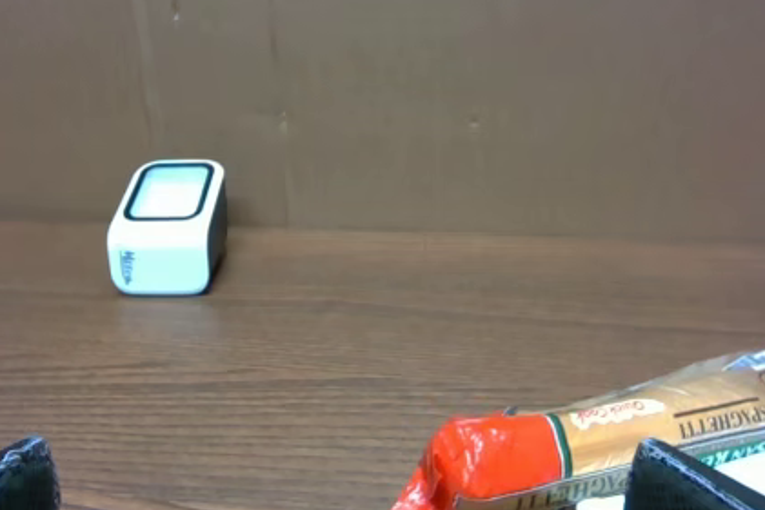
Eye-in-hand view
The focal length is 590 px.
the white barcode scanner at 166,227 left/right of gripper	Left.
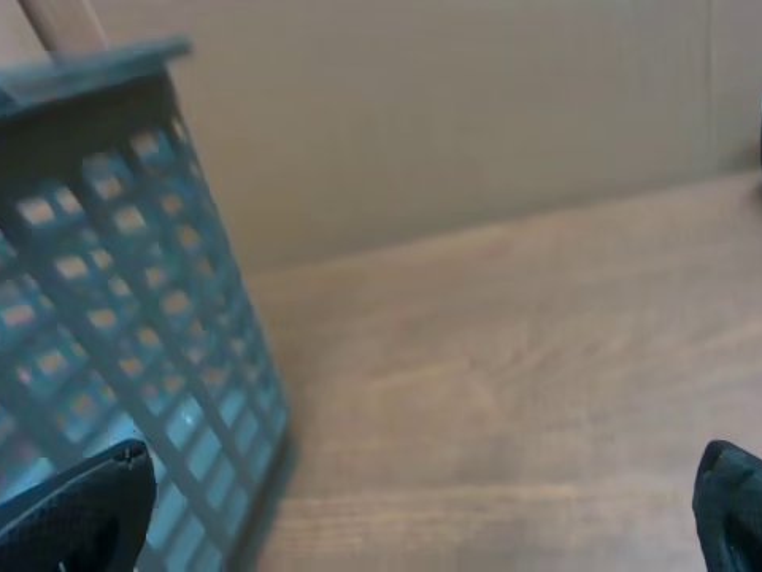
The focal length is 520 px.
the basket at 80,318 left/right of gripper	Left.
